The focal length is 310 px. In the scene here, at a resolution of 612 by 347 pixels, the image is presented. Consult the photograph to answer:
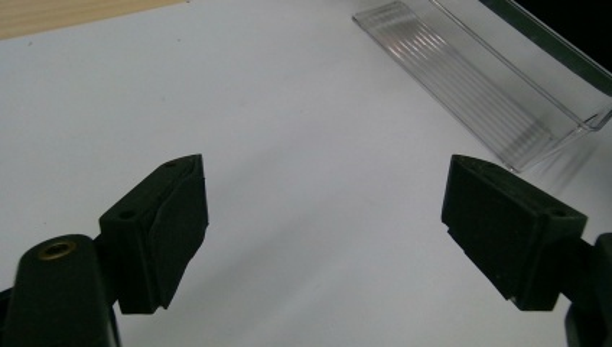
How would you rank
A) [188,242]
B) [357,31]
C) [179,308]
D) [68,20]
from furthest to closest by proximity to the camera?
[357,31]
[68,20]
[179,308]
[188,242]

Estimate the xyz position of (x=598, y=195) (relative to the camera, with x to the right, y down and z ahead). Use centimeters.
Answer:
(29.2, 2.2, 31.1)

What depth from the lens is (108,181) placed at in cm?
21.3

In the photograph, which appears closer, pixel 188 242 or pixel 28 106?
pixel 188 242

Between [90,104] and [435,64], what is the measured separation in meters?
0.34

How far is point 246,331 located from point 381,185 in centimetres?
15.0

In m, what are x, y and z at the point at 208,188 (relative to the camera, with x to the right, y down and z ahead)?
(-0.070, 0.011, 0.227)

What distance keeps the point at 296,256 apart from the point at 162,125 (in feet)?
0.48

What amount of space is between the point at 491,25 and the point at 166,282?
0.52 meters

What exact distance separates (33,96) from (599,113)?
1.546 ft

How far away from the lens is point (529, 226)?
0.229ft

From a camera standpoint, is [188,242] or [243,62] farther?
[243,62]

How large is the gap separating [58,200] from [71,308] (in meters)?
0.19

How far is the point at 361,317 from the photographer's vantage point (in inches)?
8.06

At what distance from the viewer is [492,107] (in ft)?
1.12

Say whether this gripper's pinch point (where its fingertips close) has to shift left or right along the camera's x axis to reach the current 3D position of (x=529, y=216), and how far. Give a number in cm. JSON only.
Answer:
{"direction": "right", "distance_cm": 4.0}

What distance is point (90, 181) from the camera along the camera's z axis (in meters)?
0.21

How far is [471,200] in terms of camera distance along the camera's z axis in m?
0.09

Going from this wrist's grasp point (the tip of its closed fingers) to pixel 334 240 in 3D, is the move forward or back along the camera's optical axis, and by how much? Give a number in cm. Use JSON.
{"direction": "forward", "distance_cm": 11.6}

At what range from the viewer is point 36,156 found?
21.1cm

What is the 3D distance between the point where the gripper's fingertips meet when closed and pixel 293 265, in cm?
11.9

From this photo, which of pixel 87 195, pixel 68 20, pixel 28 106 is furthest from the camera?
pixel 68 20

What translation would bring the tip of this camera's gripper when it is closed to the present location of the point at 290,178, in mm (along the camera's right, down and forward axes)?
(-22, 2, 134)

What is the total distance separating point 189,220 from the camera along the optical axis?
84 millimetres

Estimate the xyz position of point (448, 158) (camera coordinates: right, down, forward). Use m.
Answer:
(0.133, -0.014, 0.293)

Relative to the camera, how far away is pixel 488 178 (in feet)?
0.28

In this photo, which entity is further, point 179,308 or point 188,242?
point 179,308
